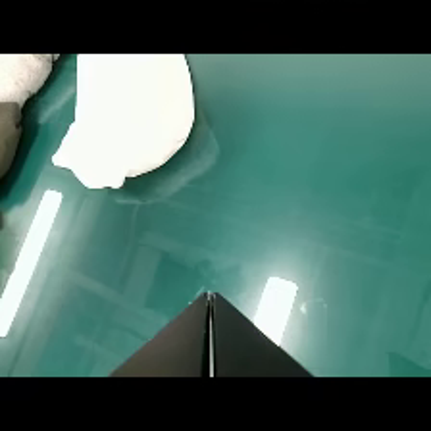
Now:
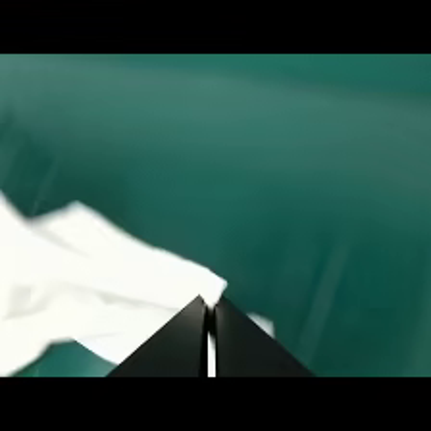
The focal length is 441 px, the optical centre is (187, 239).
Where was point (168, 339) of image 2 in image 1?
on the gripper
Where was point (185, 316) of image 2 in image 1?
on the gripper
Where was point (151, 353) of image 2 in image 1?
on the gripper
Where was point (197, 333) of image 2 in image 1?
on the gripper
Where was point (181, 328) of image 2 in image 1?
on the gripper
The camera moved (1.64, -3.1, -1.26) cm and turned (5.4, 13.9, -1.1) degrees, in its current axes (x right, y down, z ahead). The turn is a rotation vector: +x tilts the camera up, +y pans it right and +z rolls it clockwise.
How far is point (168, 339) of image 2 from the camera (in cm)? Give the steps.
In image 1: it moves with the camera, so can't triangulate
Depth ≈ 12.3 cm
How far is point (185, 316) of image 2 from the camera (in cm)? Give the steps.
In image 1: it moves with the camera, so can't triangulate
Depth ≈ 14.1 cm
